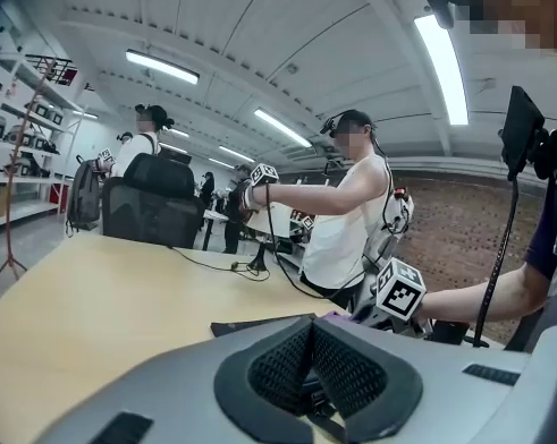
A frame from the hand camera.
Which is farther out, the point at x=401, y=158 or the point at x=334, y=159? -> point at x=334, y=159
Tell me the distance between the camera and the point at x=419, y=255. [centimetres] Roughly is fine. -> 210
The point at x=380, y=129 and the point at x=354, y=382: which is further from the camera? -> point at x=380, y=129
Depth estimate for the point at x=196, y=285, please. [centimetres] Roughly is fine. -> 52
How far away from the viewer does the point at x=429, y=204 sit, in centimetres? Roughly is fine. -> 212
